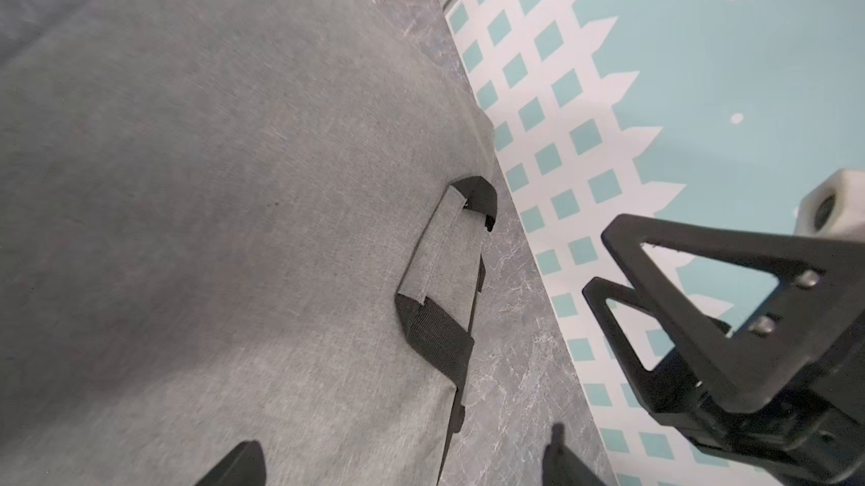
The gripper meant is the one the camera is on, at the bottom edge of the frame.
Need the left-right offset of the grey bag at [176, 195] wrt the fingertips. 11.3 centimetres to the left
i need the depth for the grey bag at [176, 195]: roughly 17.5 centimetres
